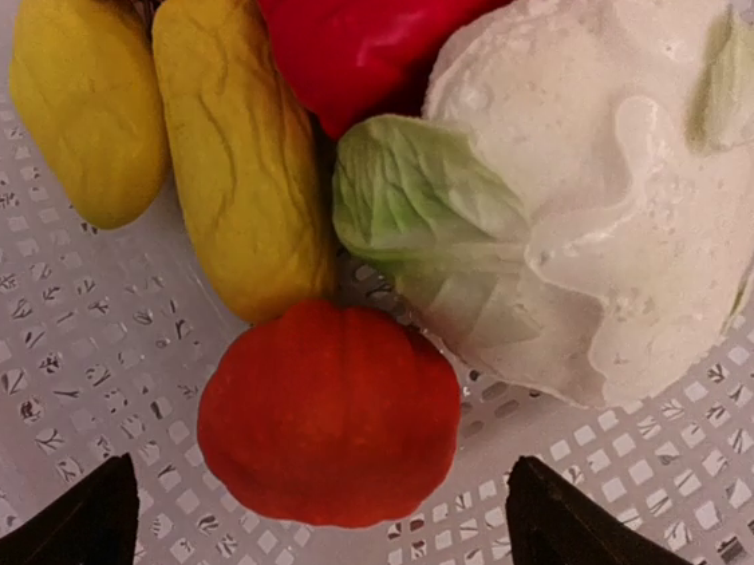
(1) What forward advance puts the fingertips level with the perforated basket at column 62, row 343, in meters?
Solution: About 0.048 meters.
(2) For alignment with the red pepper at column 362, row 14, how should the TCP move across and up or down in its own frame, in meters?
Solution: Right 0.009 meters, up 0.096 meters.
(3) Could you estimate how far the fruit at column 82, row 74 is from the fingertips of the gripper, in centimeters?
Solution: About 14.8 centimeters.
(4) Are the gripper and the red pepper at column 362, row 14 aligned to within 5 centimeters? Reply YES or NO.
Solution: NO.
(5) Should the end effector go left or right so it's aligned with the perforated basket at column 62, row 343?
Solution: Left.
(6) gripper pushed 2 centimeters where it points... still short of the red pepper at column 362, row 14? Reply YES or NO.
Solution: YES.
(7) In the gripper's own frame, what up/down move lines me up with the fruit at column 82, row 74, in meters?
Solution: Up 0.086 meters.
